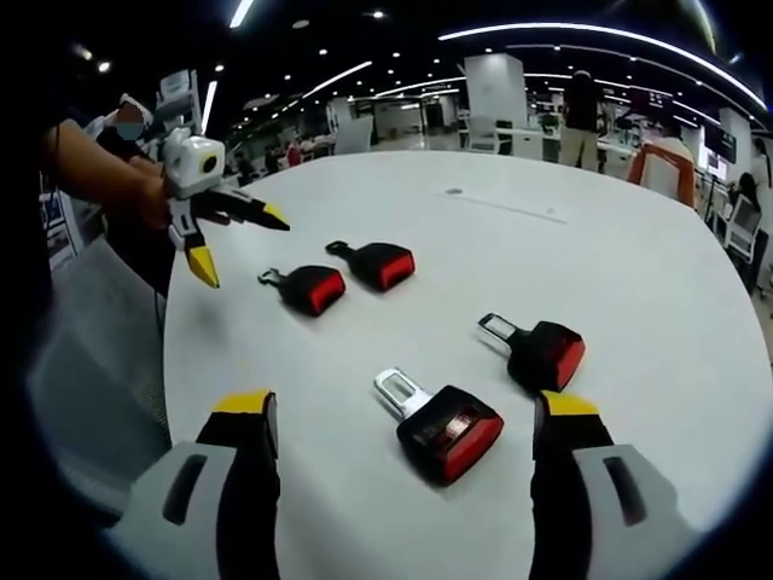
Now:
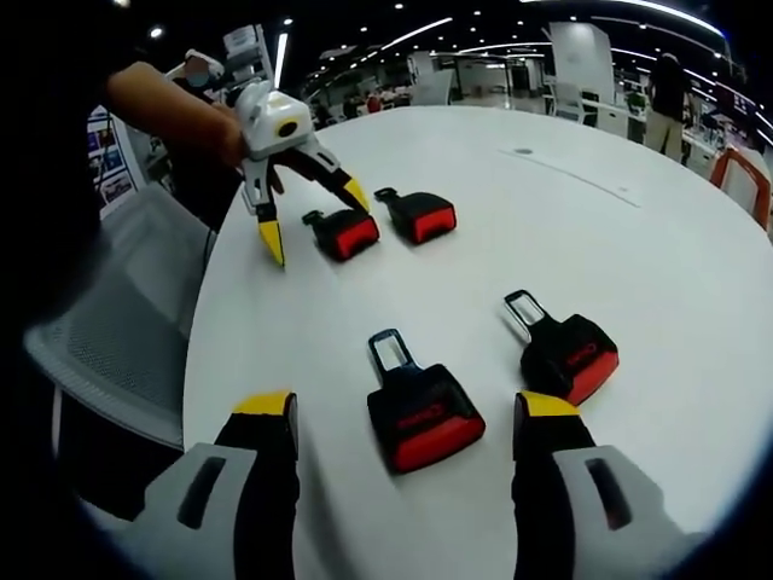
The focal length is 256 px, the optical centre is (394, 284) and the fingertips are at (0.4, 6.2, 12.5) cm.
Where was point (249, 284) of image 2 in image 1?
[219, 347]
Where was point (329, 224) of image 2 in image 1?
[292, 282]
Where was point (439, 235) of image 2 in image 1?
[401, 280]
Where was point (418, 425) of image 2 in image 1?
[452, 437]
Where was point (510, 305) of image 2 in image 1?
[485, 327]
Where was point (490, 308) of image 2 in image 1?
[468, 334]
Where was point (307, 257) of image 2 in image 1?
[276, 317]
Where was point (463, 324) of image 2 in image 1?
[449, 351]
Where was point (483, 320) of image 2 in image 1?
[464, 345]
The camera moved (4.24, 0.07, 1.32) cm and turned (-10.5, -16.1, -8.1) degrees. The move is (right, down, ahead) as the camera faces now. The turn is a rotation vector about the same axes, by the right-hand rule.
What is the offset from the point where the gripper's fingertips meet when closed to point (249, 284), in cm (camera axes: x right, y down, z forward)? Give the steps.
Match in image 1: (219, 347)
Lens distortion: too large to triangulate
Depth ≈ 25.9 cm
Right of the camera ≈ -16.6 cm
Down from the camera ≈ 0.0 cm
From the fingertips = (right, down, depth) − fingertips = (-16.6, 0.0, 25.9) − (0.4, 6.2, 12.5) = (-17.0, -6.2, 13.4) cm
Between the fingers? no
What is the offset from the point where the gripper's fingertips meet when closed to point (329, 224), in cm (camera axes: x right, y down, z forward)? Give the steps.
Match in image 1: (292, 282)
Lens distortion: small
With the camera's turn undone = (292, 282) rotated by (10.5, 16.1, 8.1) degrees = (372, 227)
Shift in x = 372 − 329 = 43 px
Pixels from centre = 372 − 394 = -22 px
Depth = (focal length × move right − pixels from centre × move ahead) / shift = (256 × 4.24 − (-22) × 1.32) / 43 = (1085.44 − (-29.04)) / 43 = 1114.48 / 43 = 25.9 cm
Right of the camera ≈ -6.9 cm
Down from the camera ≈ -6.4 cm
From the fingertips = (right, down, depth) − fingertips = (-6.9, -6.4, 25.9) − (0.4, 6.2, 12.5) = (-7.3, -12.6, 13.4) cm
Between the fingers? no
